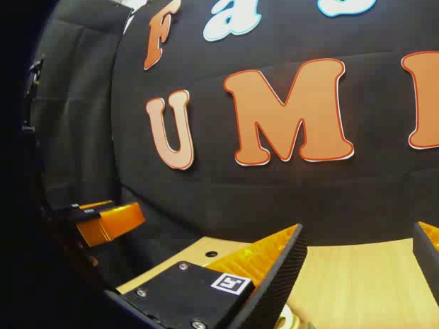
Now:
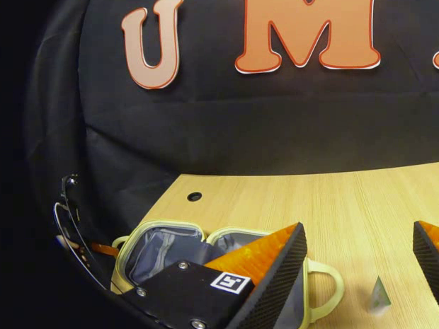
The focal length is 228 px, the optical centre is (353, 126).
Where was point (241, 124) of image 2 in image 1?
[246, 204]
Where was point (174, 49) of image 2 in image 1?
[188, 140]
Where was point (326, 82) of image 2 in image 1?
[311, 171]
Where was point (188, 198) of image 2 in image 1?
[206, 254]
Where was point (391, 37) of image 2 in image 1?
[361, 126]
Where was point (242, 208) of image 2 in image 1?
hidden
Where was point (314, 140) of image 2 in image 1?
[308, 220]
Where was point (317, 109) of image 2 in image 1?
[306, 194]
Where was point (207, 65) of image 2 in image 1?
[214, 155]
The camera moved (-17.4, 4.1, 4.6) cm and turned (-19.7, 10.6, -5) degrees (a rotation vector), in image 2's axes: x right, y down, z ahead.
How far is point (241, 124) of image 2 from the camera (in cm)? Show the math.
Match in image 1: (246, 204)
Lens distortion: too large to triangulate
Depth by eye ≈ 58.1 cm
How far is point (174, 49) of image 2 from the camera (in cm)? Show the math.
Match in image 1: (188, 140)
Lens distortion: too large to triangulate
Depth by eye ≈ 43.2 cm
